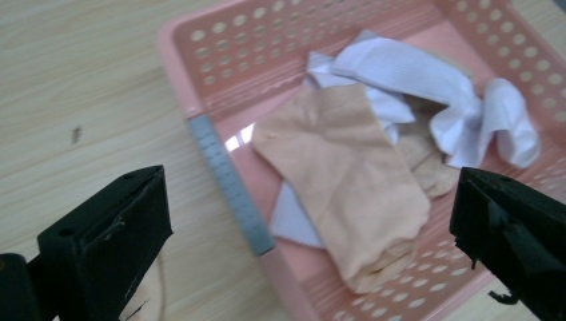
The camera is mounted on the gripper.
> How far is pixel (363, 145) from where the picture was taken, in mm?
Somewhere near 207 mm.
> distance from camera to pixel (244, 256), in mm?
Pixel (244, 256) sits about 214 mm away.
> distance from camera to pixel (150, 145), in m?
I'd estimate 0.23 m.
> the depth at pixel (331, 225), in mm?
203 mm from the camera.
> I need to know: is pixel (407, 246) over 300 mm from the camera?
No
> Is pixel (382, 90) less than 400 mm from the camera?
Yes
